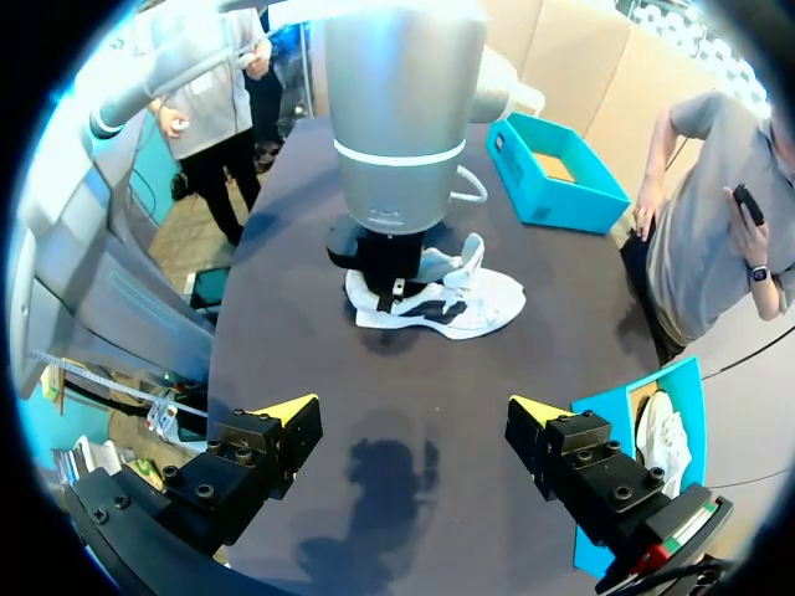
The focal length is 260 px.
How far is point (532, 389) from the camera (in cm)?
39.6
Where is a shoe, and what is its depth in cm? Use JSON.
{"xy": [476, 301], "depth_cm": 38.2}
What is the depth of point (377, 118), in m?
0.12
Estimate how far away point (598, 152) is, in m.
1.68
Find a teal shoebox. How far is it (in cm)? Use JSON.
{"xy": [559, 183], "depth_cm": 43.6}
